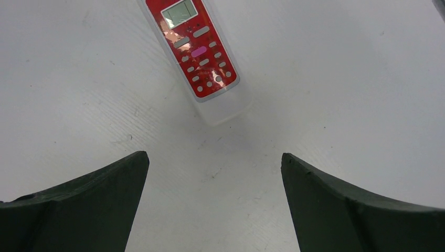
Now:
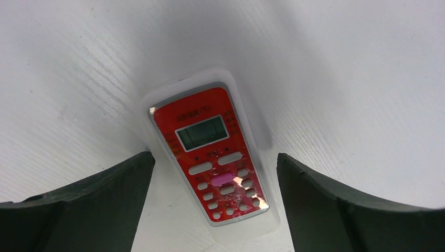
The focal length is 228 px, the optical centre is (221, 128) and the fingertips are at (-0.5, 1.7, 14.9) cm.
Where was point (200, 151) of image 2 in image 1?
[179, 27]
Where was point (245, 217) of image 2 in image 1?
[223, 91]
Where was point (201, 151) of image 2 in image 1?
[180, 28]
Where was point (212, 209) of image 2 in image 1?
[195, 81]
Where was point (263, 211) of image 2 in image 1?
[236, 83]
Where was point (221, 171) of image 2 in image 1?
[197, 44]
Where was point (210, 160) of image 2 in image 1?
[187, 35]
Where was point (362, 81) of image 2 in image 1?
out of view
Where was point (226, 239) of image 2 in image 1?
[212, 117]
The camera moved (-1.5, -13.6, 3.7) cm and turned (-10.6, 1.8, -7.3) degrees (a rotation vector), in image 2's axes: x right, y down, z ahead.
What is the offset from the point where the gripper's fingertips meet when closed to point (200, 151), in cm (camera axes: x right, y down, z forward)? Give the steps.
Match in image 1: (179, 27)
Lens distortion: small
Corrected for the turn = (179, 27) rotated by (10.6, -1.8, 7.3) degrees = (184, -35)
Parallax in y = -35 − 151 = -186 px
Pixels from centre = -35 − 128 = -163 px
Depth = (focal length × move down − pixels from centre × move ahead) ÷ parallax = (228 × (-13.6) − (-163) × 3.7) ÷ (-186) = (-3100.8 − (-603.1)) ÷ (-186) = -2497.7 ÷ (-186) = 13.4 cm
Right of the camera = (x − centre x) × depth ÷ focal length = (200 − 221) × 13.4 ÷ 228 = -1.2 cm
Down from the camera = (y − centre y) × depth ÷ focal length = (151 − 128) × 13.4 ÷ 228 = 1.4 cm
From the fingertips = (right, down, depth) − fingertips = (-1.2, 1.4, 13.4) − (-0.5, 1.7, 14.9) = (-0.7, -0.3, -1.5) cm
If I closed now, would that point be between the fingertips? maybe
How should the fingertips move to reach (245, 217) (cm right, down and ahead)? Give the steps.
Match in image 1: (223, 91)
Lens distortion: small
Corrected for the turn = (223, 91) rotated by (10.6, -1.8, 7.3) degrees = (223, 46)
Parallax in y = 46 − 217 = -171 px
Pixels from centre = 46 − 128 = -82 px
Depth = (focal length × move down − pixels from centre × move ahead) ÷ parallax = (228 × (-13.6) − (-82) × 3.7) ÷ (-171) = (-3100.8 − (-303.4)) ÷ (-171) = -2797.4 ÷ (-171) = 16.4 cm
Right of the camera = (x − centre x) × depth ÷ focal length = (245 − 221) × 16.4 ÷ 228 = 1.7 cm
Down from the camera = (y − centre y) × depth ÷ focal length = (217 − 128) × 16.4 ÷ 228 = 6.4 cm
From the fingertips = (right, down, depth) − fingertips = (1.7, 6.4, 16.4) − (-0.5, 1.7, 14.9) = (2.2, 4.7, 1.5) cm
If I closed now, would that point be between the fingertips? no
